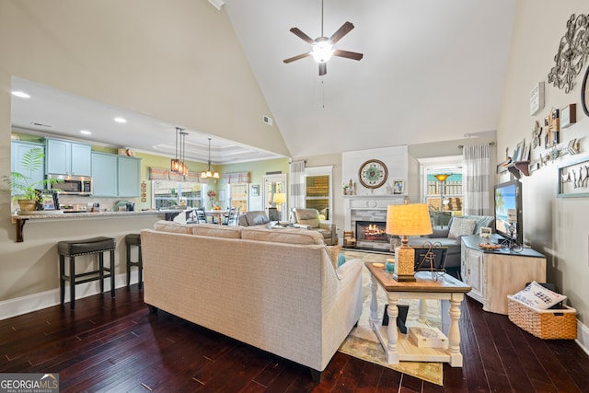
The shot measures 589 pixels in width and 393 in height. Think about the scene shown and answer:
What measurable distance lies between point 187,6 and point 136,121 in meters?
2.15

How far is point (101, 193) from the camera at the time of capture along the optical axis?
6.06 metres

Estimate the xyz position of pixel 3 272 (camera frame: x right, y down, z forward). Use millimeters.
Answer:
(-3068, 805, 2531)

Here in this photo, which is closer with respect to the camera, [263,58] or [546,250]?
[546,250]

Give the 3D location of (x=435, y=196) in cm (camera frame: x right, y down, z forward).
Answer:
(333, 0, 566)

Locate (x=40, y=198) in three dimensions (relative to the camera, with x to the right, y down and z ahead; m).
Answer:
(-2.97, 0.02, 2.82)

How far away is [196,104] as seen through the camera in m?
4.27

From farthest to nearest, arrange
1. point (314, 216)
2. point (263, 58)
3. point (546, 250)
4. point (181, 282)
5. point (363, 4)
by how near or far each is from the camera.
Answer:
1. point (314, 216)
2. point (263, 58)
3. point (363, 4)
4. point (546, 250)
5. point (181, 282)

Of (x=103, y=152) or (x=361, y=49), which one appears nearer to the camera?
(x=361, y=49)

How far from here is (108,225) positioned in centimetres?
343

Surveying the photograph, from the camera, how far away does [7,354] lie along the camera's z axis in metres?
1.98

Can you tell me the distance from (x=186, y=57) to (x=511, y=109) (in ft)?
17.8

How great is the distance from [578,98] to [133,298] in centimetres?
520

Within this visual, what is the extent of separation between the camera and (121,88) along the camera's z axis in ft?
10.7

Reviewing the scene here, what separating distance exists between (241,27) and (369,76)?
8.80ft

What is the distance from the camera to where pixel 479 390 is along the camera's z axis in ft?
5.18

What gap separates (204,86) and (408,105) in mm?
4096

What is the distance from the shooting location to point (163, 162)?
7793 millimetres

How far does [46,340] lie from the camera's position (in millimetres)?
2176

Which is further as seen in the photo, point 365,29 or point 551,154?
point 365,29

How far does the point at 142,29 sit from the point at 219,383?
4.35 metres

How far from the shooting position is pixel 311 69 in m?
4.93

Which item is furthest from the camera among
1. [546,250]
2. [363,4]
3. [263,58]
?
[263,58]
